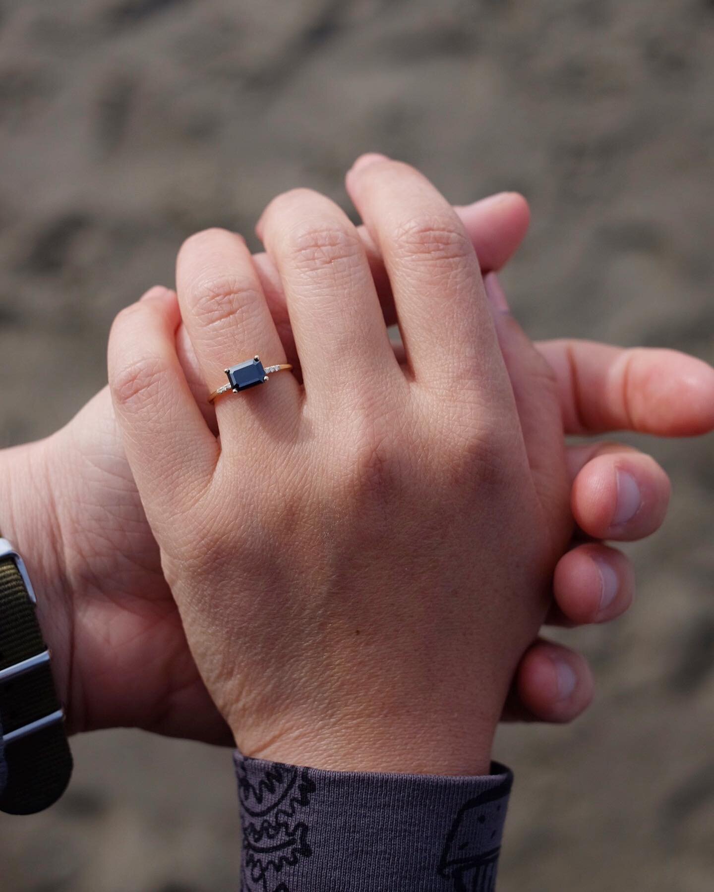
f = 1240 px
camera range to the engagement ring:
27 centimeters.
